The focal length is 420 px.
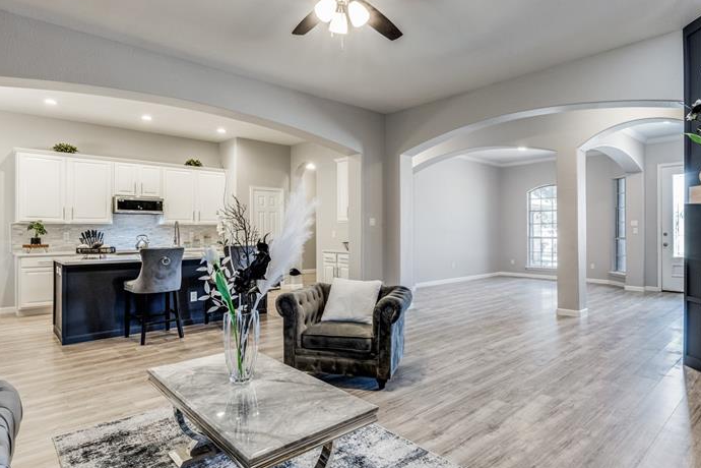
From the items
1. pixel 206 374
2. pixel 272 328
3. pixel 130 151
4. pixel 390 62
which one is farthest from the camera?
pixel 130 151

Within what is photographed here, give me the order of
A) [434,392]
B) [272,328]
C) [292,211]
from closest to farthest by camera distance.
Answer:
1. [292,211]
2. [434,392]
3. [272,328]

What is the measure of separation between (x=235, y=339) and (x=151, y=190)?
6474mm

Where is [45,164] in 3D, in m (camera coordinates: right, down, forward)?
(-4.65, -1.07, 6.71)

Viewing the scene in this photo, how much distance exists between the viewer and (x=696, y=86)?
346 centimetres

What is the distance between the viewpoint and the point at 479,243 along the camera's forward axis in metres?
10.4

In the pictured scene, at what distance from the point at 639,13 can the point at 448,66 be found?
67.8 inches

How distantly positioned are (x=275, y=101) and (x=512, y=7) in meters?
2.86

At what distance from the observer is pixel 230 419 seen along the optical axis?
183 cm

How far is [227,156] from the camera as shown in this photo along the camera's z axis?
345 inches

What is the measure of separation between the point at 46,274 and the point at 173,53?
4354 mm

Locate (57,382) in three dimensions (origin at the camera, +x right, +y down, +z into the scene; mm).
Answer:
(-2397, 1215, 3602)

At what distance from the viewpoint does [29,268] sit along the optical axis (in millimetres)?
6480

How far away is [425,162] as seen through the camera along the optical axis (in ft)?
24.2

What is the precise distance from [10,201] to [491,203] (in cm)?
968

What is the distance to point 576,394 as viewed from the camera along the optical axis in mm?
3136

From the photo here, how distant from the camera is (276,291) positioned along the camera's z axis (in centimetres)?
816

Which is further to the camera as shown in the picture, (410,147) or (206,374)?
(410,147)

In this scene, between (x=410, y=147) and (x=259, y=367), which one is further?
(x=410, y=147)

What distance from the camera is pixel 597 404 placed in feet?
9.67

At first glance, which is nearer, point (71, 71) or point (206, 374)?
point (206, 374)

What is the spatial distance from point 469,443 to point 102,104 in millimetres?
6517

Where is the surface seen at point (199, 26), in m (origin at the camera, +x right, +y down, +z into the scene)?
(-1.28, -1.77, 3.68)
